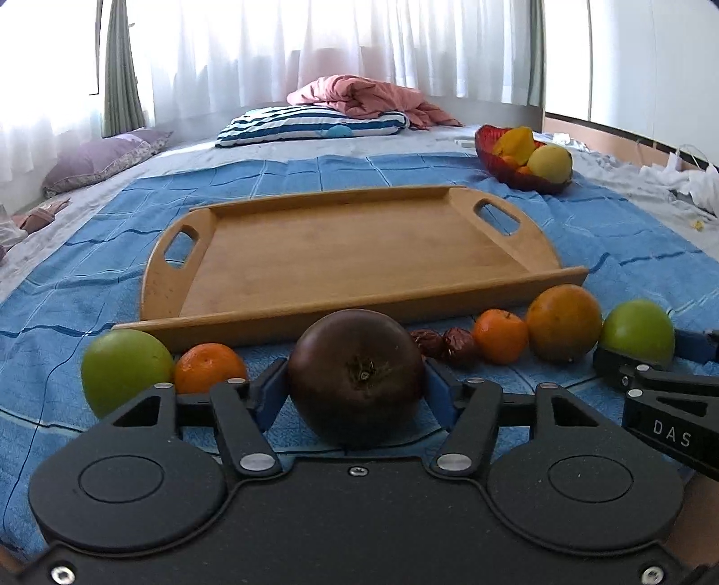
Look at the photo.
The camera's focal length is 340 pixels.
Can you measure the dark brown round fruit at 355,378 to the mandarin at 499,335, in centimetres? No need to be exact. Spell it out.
eleven centimetres
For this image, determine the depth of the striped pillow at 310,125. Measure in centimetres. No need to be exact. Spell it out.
one hundred ten centimetres
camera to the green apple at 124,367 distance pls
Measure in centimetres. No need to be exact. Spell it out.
fourteen centimetres
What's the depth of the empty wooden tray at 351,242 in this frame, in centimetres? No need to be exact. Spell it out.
thirty-four centimetres
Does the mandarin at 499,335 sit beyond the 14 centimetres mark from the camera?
yep
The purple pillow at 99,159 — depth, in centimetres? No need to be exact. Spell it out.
ninety-four centimetres
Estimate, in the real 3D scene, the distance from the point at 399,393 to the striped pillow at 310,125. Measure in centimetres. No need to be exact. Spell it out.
one hundred sixteen centimetres
